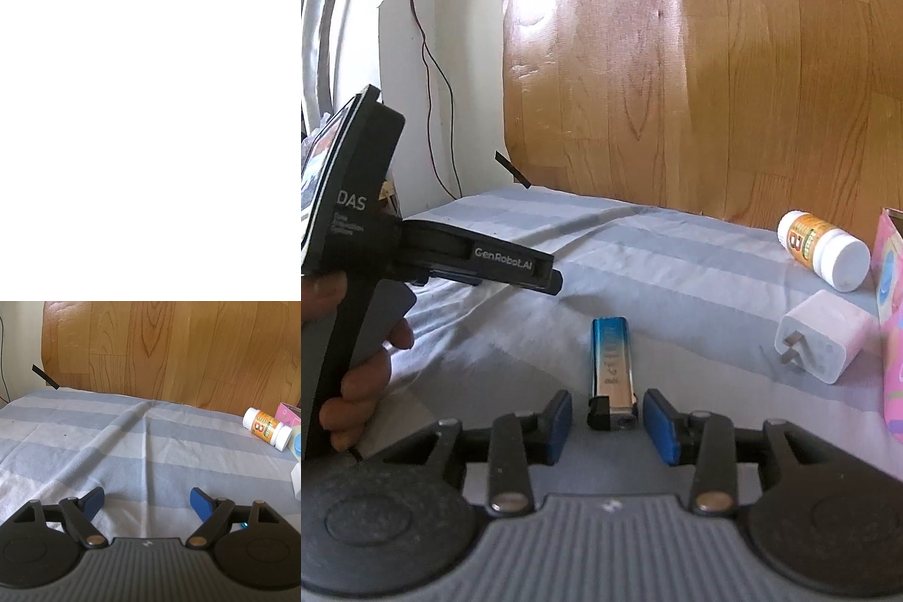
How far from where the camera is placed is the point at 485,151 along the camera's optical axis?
24.17 inches

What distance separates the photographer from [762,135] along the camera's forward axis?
34.8cm

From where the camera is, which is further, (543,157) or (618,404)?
(543,157)

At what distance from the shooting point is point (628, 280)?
0.887 feet

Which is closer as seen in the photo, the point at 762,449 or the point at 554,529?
the point at 554,529

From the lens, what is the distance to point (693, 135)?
394 mm

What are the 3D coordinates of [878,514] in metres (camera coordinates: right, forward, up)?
(0.051, 0.038, -0.038)

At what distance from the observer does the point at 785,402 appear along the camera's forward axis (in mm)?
150

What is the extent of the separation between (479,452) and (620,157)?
0.46 meters

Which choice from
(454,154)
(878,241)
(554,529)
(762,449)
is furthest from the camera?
(454,154)

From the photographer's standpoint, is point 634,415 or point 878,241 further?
point 878,241

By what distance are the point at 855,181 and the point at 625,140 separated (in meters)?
0.31

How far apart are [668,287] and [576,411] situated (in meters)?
0.13

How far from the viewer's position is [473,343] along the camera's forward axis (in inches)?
8.09

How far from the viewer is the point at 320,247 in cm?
10.4

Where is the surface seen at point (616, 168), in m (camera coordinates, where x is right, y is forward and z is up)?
(0.021, 0.483, 0.196)

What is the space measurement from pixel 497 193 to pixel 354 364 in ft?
1.72

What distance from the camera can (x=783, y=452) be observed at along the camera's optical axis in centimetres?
6.7

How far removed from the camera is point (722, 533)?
45 mm

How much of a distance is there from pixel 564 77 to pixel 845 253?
17.71 inches

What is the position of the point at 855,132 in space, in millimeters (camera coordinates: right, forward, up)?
(288, 281, 201)

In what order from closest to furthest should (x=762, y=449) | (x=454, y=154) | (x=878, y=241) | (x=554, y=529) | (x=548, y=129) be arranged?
(x=554, y=529), (x=762, y=449), (x=878, y=241), (x=548, y=129), (x=454, y=154)

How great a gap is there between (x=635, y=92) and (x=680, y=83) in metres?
0.06
